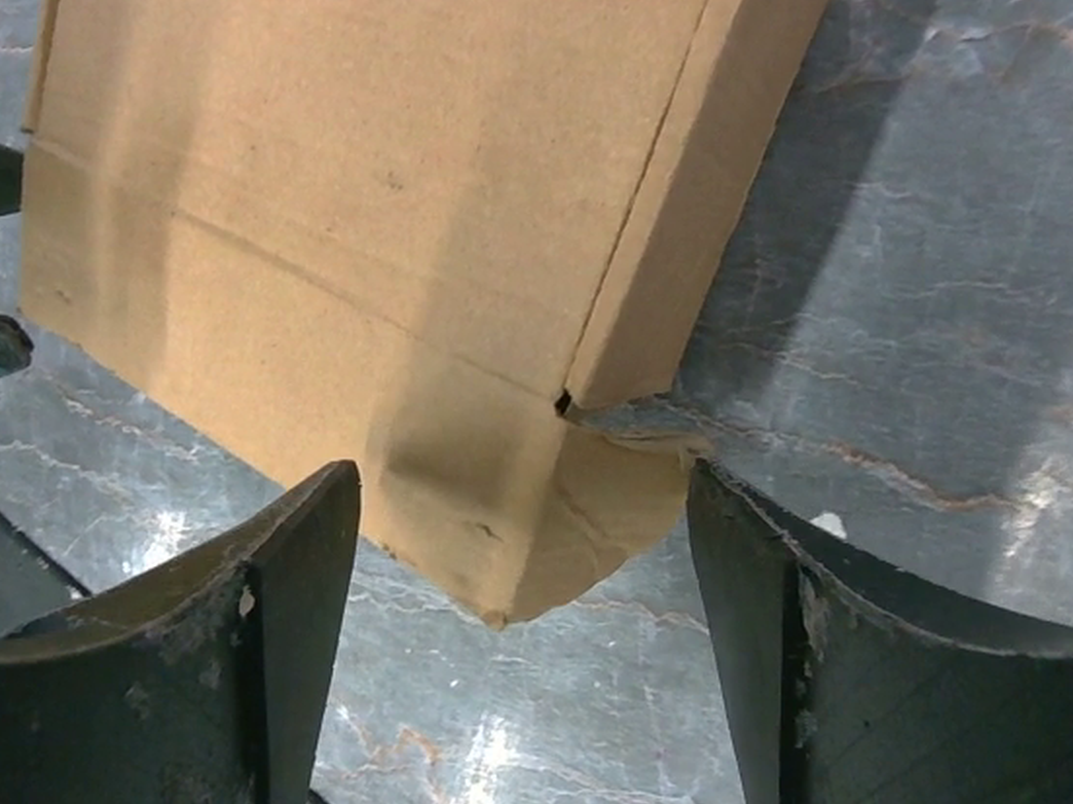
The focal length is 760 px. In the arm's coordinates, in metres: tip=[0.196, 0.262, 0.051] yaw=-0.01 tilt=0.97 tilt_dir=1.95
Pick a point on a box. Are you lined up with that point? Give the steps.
Box: pixel (402, 176)
Where the gripper would land if it went straight down: (520, 481)
Gap right in the picture ≈ -0.018 m
Gap up in the picture ≈ 0.059 m
Picture right, in the arm's axes = (cos(yaw), sin(yaw)) = (cos(-0.01), sin(-0.01)) = (1.000, -0.010)
Picture up, in the arm's axes = (-sin(yaw), cos(yaw)) = (0.010, 1.000)
Move = gap right · picture right + gap up · picture up = -0.018 · (1.000, -0.010) + 0.059 · (0.010, 1.000) = (-0.017, 0.059) m
Target = tip + move = (0.196, 0.262) + (-0.017, 0.059) = (0.179, 0.321) m
Distance to move = √((-0.017)² + 0.059²) = 0.061 m
Lined up (within 0.02 m)? 0.061 ≥ 0.02, so no
